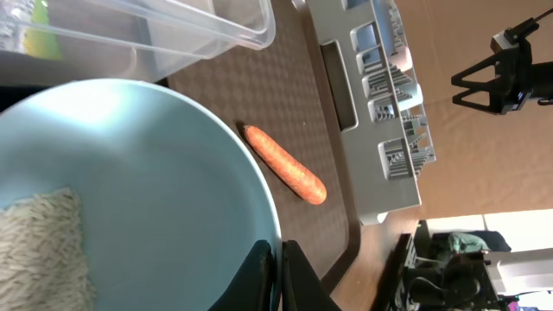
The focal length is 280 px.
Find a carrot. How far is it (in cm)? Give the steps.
Location: (298, 177)
Endpoints: (276, 173), (291, 155)
Size in pixels = √((291 - 276)² + (173 - 155)²) = 23 px
True size ≈ 2.3 cm
Distance = focal length × true size / size in pixels = 280 × 2.3 / 23 = 28.0 cm
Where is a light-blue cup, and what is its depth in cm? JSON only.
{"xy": [116, 138], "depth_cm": 12.0}
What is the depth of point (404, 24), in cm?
97.1
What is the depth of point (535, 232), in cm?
260.0
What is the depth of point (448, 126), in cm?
94.4
